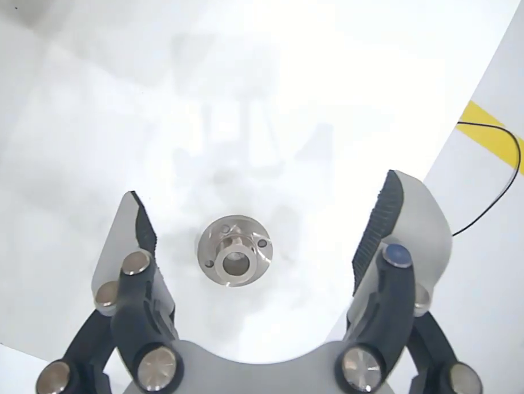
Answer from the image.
1. how wide the small metal flanged hub located at 236,247 is?
a) 22.1 cm b) 5.4 cm c) 44.7 cm d) 10.9 cm
b)
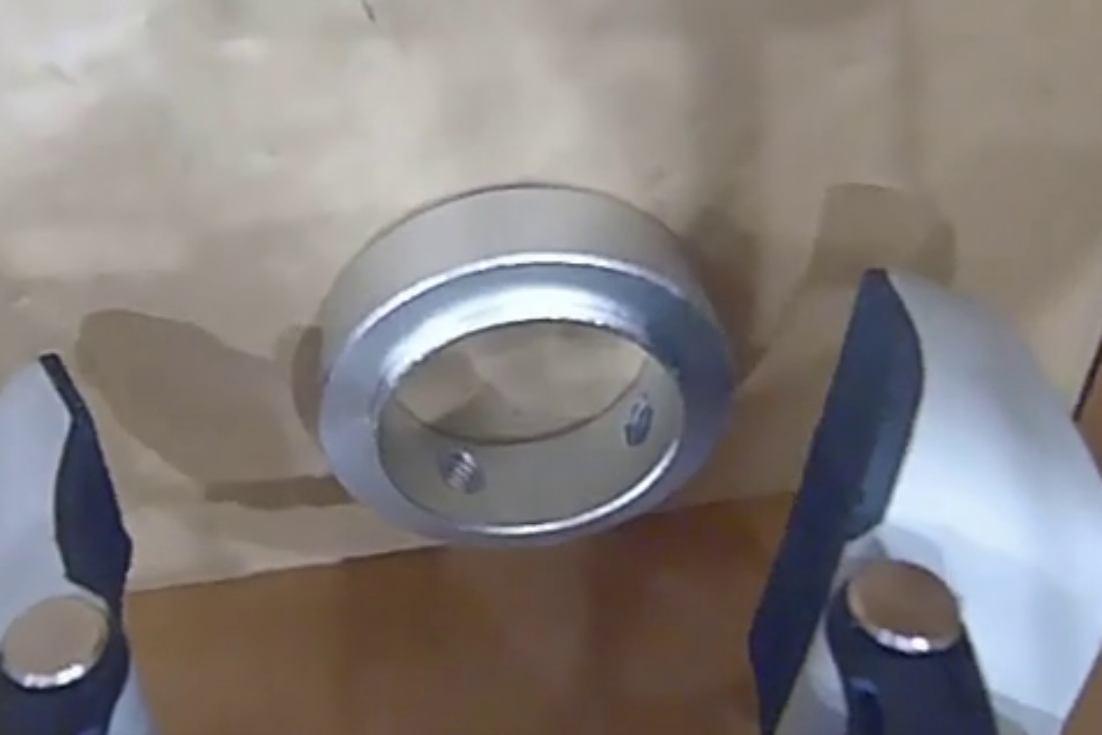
2. how wide the shiny round metal flange located at 520,255 is?
a) 4.8 cm b) 2.8 cm c) 8.4 cm
a)
